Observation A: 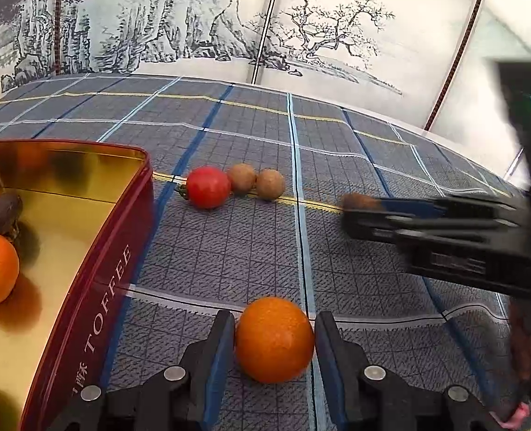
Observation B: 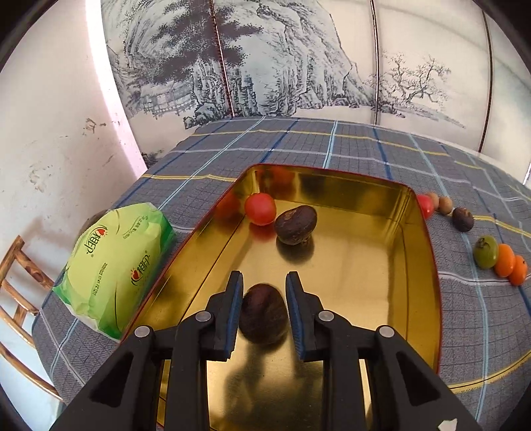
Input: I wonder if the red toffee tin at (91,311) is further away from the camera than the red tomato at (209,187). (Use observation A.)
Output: No
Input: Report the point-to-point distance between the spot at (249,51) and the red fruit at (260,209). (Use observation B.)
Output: Roughly 58.9 centimetres in a straight line.
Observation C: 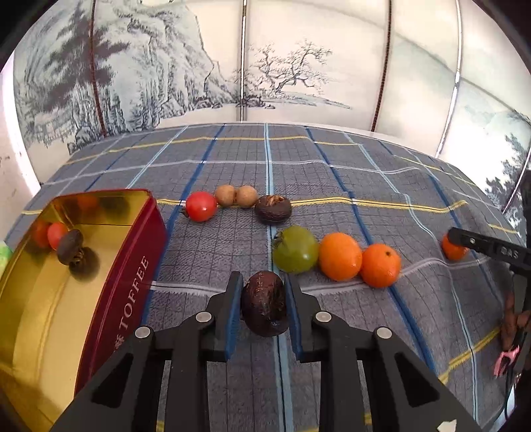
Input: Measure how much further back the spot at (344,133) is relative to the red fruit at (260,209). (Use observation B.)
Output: My estimate is 20.7 centimetres.
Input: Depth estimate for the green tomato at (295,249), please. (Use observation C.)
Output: Maybe 14.9 centimetres.
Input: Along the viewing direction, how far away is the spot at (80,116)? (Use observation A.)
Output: Around 30.3 centimetres.
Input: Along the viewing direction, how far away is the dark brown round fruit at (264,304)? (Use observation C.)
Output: I'd say 9.6 centimetres.
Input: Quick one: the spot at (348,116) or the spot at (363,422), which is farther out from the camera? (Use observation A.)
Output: The spot at (348,116) is further away.
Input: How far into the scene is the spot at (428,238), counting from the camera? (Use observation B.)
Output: I'd estimate 12.0 centimetres.
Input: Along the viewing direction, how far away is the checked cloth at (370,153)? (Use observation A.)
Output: Maybe 36.0 centimetres.
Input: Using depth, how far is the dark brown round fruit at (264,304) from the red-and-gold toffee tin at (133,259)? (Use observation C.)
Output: Best guess: 9.8 centimetres.
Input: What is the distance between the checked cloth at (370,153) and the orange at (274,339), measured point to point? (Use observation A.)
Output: Just about 32.1 centimetres.
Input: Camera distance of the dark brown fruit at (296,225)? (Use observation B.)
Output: 17.8 centimetres from the camera.
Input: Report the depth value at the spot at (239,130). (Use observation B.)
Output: The camera is 48.3 centimetres from the spot at (239,130).
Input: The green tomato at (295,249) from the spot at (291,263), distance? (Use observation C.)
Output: Around 1.1 centimetres.
